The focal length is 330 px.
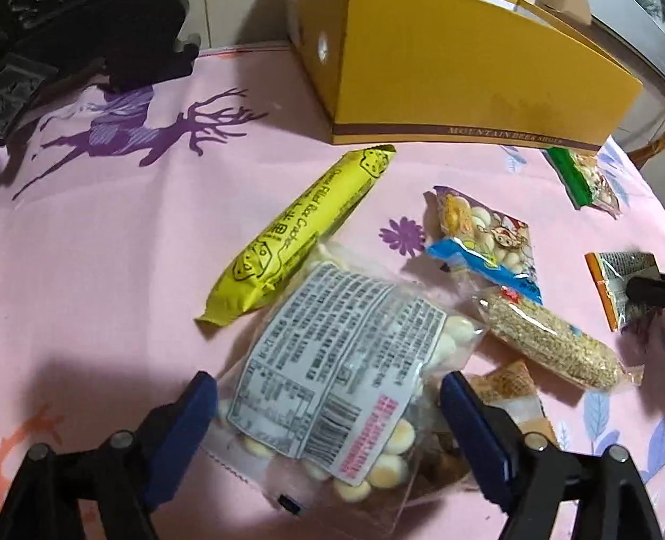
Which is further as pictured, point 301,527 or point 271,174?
point 271,174

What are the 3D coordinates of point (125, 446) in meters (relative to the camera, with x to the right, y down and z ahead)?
(-0.052, 0.044, 0.061)

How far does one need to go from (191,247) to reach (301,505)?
0.14m

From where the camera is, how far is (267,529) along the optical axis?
9.8 centimetres

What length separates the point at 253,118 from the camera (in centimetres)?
22.8

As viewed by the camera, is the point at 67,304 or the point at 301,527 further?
the point at 67,304

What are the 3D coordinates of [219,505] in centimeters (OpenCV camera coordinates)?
(-4.6, 9.5, 10.1)

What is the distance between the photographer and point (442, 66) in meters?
0.17

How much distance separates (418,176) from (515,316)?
11.6 cm

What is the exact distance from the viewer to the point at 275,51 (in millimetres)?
308

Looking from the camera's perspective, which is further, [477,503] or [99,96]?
[99,96]

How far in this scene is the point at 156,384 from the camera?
125 mm

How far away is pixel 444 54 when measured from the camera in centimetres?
16.1

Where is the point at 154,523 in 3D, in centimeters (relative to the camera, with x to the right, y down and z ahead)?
(-7.6, 10.7, 9.1)

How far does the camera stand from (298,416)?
9.8 cm

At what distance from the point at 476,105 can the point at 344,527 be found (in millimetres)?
263

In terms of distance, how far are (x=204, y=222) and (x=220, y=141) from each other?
7.4 cm

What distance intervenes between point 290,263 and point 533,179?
213mm

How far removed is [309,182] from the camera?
0.634 ft

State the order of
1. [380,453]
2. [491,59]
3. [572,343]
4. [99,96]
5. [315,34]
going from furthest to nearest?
[99,96], [315,34], [491,59], [572,343], [380,453]

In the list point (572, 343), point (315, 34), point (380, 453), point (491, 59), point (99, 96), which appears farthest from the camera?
point (99, 96)

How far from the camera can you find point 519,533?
0.126ft

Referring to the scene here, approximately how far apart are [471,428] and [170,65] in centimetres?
37.6
